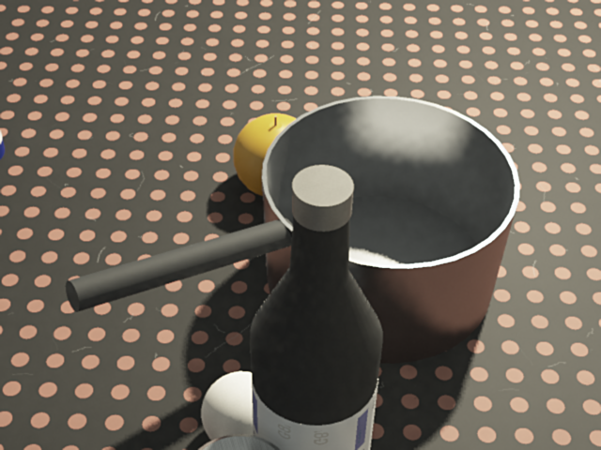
From the camera's viewpoint, the farther of the pot at pixel (398, 217) and the bottle at pixel (316, 331) is the pot.
Point (448, 149) appears at a camera distance of 0.85 m.
Point (143, 53) sits 1.08 m from the camera.
From where the picture was taken, point (389, 305) is about 0.73 m away.
The camera's distance to point (504, 127) comes out to 1.00 m.
Seen from the camera, point (550, 436) lies at a depth of 0.74 m.
